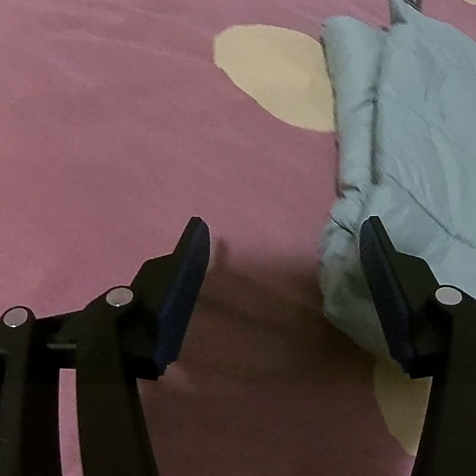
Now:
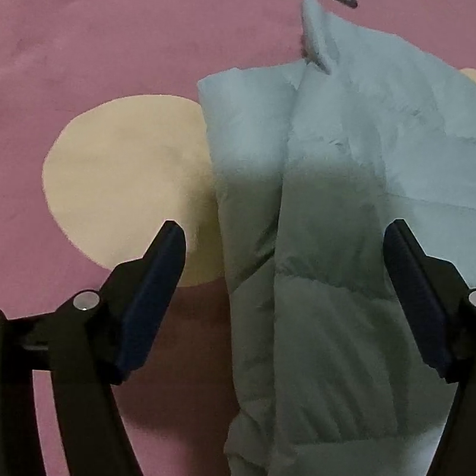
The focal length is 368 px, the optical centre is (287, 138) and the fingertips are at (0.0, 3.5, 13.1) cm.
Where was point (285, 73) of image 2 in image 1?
[377, 29]
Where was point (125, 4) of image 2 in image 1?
out of view
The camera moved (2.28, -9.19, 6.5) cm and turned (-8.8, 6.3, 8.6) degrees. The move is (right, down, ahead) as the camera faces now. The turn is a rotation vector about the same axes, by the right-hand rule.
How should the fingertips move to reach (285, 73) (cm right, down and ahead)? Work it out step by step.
Same point in image 1: (377, 29)
Lens distortion: too large to triangulate
Estimated depth ≈ 17.1 cm
Right of the camera = (x - centre x) · depth / focal length = (285 - 287) · 17.1 / 368 = -0.1 cm
Down from the camera = (y - centre y) · depth / focal length = (73 - 138) · 17.1 / 368 = -3.0 cm
From the fingertips = (right, down, depth) - fingertips = (-0.1, -3.0, 17.1) - (0.0, 3.5, 13.1) = (-0.1, -6.5, 4.0) cm
Between the fingers? no
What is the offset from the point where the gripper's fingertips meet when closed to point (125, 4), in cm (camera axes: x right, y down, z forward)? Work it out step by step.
Same point in image 1: out of view, so can't triangulate
Estimated depth ≈ 19.3 cm
Right of the camera ≈ -9.6 cm
Down from the camera ≈ -7.9 cm
From the fingertips = (right, down, depth) - fingertips = (-9.6, -7.9, 19.3) - (0.0, 3.5, 13.1) = (-9.6, -11.4, 6.2) cm
Between the fingers? no
